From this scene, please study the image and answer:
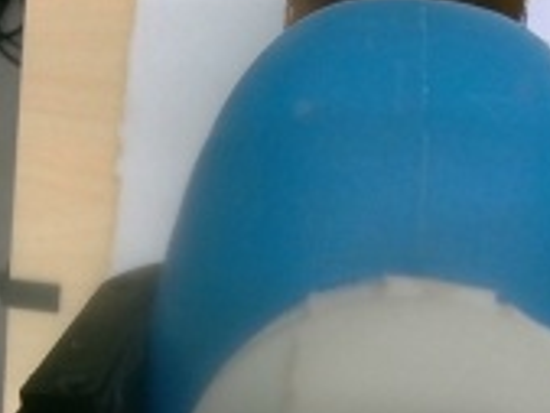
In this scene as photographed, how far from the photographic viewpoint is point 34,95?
517 mm

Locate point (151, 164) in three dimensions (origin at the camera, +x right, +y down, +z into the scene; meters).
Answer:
(-0.084, -0.028, 0.488)

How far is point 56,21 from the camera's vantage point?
1.685ft

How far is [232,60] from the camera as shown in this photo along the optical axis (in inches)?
18.99

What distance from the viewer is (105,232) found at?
509 millimetres

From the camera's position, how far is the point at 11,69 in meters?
1.197

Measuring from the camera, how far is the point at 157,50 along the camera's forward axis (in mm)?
490

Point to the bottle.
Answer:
[405,239]

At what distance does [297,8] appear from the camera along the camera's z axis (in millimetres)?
331

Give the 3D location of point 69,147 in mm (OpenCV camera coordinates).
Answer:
(-145, -41, 513)

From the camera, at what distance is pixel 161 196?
487 mm
